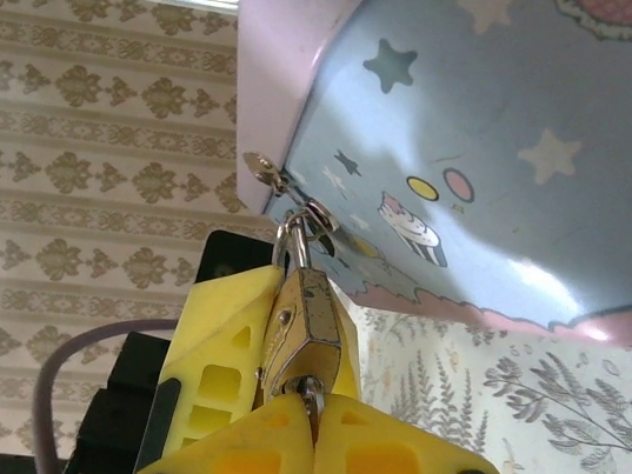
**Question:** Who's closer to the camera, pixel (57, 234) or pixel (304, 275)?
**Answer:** pixel (304, 275)

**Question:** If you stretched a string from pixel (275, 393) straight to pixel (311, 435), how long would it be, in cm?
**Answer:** 2.3 cm

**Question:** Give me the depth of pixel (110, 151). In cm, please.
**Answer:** 74.3 cm

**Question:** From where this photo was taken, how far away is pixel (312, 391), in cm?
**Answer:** 8.9 cm

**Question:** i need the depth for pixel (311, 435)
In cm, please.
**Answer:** 7.3 cm

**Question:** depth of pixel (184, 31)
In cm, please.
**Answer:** 76.1 cm

